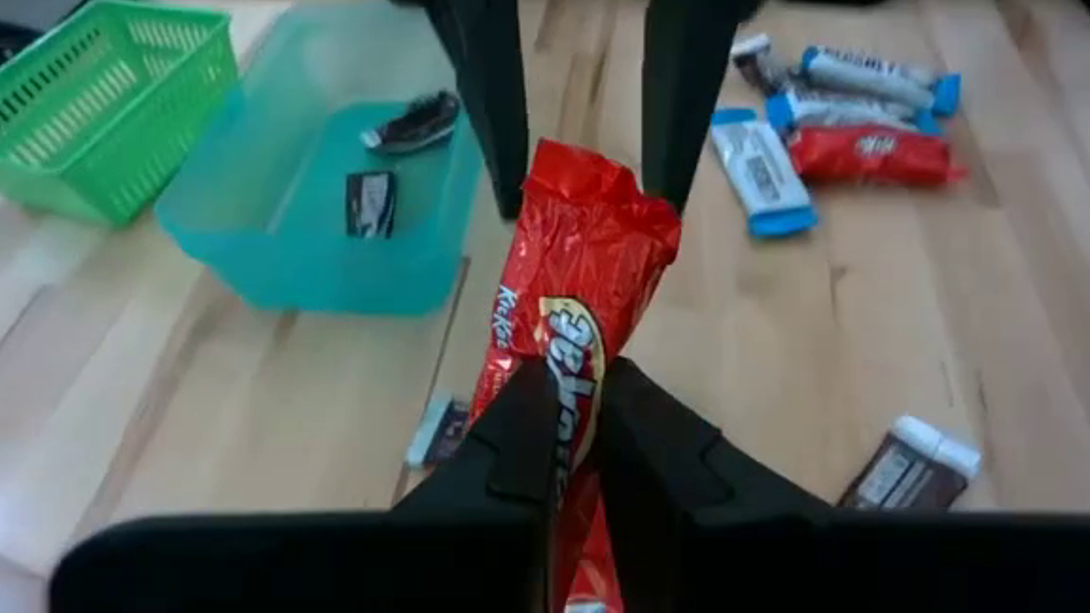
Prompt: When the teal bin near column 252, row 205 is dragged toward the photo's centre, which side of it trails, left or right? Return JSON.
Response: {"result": "left"}

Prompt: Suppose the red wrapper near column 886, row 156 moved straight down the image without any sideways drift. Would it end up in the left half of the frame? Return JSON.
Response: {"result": "no"}

